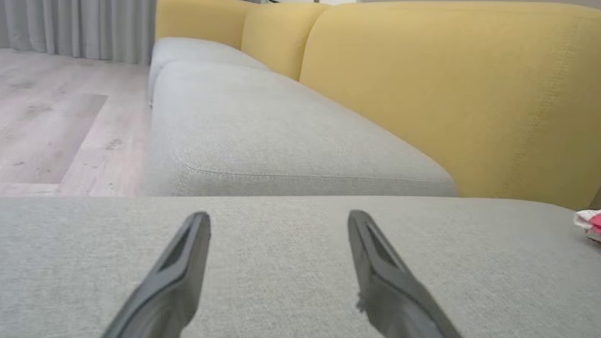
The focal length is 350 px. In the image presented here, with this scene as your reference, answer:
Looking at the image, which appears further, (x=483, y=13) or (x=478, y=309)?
(x=483, y=13)

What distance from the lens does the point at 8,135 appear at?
1.24 metres

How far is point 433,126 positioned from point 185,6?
2201 mm

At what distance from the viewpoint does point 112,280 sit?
0.631 ft

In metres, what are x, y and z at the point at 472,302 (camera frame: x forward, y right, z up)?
(0.239, 0.117, -0.092)

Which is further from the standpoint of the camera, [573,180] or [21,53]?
[21,53]

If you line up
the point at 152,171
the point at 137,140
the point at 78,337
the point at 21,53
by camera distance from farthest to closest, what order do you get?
the point at 21,53, the point at 137,140, the point at 152,171, the point at 78,337

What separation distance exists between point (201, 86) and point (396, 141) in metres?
0.50

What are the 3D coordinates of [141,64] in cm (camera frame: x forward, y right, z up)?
(318.1, -145.9, 96.1)

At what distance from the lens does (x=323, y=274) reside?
237 mm

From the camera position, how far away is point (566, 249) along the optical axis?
14.38 inches

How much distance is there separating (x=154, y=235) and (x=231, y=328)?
0.11 metres

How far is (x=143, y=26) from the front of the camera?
10.245 feet

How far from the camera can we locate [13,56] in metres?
2.56

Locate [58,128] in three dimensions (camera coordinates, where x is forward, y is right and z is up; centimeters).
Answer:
(138.8, -100.7, 16.9)

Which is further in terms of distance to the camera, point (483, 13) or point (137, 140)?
point (137, 140)

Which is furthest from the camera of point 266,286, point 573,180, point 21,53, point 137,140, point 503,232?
point 21,53

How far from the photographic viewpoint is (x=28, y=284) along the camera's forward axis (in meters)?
0.18

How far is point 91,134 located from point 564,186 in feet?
5.12

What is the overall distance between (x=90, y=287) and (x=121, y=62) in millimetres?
3474

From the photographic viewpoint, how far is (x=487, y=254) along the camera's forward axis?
315 millimetres

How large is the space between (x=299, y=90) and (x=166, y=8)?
71.82 inches

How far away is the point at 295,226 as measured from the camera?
0.30 m
